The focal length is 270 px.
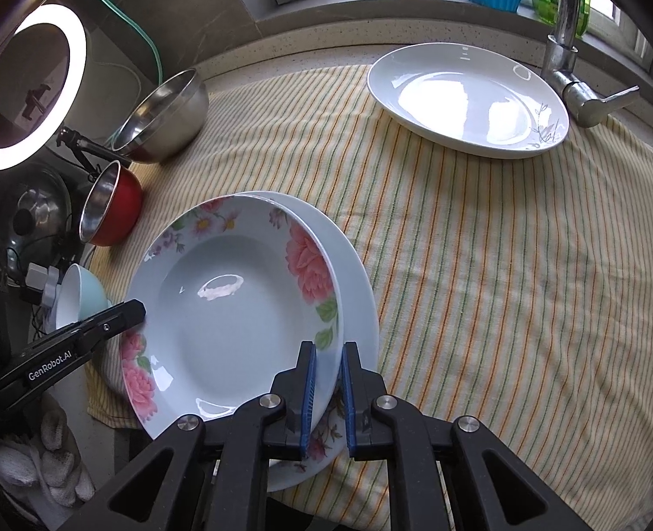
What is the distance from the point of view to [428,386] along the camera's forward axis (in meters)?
0.131

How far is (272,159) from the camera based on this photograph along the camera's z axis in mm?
219

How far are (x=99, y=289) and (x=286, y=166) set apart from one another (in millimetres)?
239

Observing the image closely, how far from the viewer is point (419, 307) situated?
14.7 cm

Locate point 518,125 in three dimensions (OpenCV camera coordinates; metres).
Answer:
(0.164, -0.124, 0.162)

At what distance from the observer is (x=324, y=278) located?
0.133 meters

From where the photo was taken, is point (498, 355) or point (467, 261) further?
point (467, 261)

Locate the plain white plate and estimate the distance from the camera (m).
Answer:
(357, 283), 0.133 m

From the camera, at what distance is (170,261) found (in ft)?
0.592

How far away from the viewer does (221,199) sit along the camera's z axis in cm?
16.5

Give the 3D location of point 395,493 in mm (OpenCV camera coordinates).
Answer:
(16, 53, 44)

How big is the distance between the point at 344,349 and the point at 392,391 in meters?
0.053

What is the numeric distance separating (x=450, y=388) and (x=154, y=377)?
0.199 meters

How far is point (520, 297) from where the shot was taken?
130mm

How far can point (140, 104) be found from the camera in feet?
0.874

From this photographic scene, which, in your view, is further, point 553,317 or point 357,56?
point 357,56

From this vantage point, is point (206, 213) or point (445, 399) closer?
point (445, 399)

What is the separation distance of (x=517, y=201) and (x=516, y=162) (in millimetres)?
38
